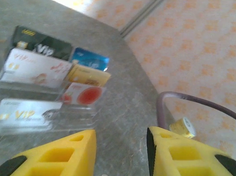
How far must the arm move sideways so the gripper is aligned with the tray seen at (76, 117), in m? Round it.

0.10 meters left

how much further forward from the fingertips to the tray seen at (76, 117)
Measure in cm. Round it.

21 centimeters

